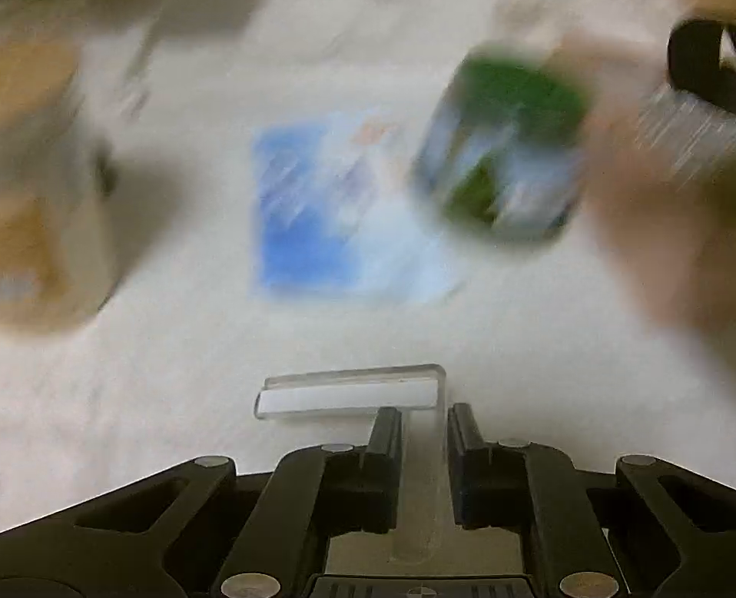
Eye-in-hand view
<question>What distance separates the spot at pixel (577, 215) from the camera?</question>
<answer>I'd estimate 0.285 meters.</answer>
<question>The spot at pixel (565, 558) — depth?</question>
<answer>Its depth is about 0.065 meters.</answer>
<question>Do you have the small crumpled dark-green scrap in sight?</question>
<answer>No</answer>
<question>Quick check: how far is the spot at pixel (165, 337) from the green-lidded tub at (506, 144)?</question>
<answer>roughly 0.163 meters</answer>
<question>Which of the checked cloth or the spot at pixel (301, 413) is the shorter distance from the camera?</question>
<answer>I don't see the checked cloth anywhere in the frame.</answer>
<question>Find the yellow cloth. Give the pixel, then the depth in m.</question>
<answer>This image doesn't seem to have a yellow cloth in it.</answer>
